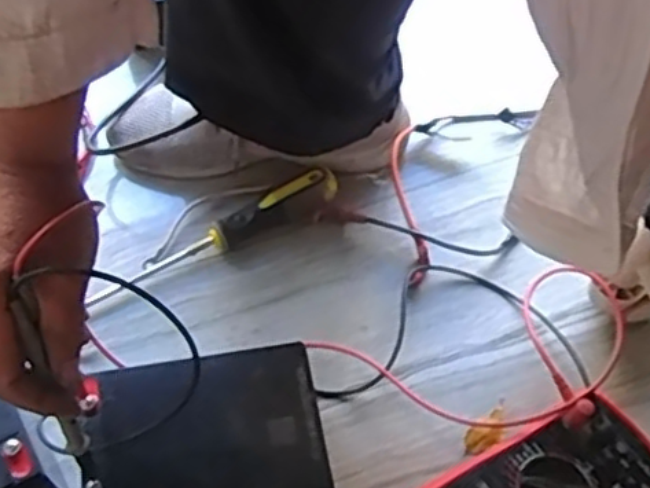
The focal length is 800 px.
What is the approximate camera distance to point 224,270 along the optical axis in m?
0.670

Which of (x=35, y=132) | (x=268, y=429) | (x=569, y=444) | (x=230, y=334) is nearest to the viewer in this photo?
(x=35, y=132)

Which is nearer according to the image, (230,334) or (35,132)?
(35,132)

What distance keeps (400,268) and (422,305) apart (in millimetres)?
37

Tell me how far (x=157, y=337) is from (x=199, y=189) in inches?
5.54

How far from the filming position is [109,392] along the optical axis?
1.649 feet

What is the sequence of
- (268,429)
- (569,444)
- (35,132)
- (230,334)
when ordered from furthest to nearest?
(230,334) > (569,444) > (268,429) > (35,132)

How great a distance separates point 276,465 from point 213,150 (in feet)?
0.988

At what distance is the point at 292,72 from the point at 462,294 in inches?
9.62

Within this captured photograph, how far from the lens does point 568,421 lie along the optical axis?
0.582 metres

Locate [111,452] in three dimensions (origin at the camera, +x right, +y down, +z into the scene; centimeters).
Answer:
(-13.1, 12.9, 47.6)

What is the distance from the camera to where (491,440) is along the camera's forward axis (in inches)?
24.01

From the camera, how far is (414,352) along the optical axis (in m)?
0.644

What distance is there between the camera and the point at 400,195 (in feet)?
2.320

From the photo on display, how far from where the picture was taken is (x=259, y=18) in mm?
499

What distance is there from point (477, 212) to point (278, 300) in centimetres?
18.8

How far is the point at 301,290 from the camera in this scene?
26.28 inches

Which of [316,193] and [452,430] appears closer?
[452,430]

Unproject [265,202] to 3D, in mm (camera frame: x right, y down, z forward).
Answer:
(-51, -34, 673)

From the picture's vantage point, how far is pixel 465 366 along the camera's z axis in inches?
25.50

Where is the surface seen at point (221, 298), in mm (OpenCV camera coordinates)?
(-86, 46, 658)

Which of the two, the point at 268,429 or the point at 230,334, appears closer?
the point at 268,429

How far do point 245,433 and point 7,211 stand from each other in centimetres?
20.7
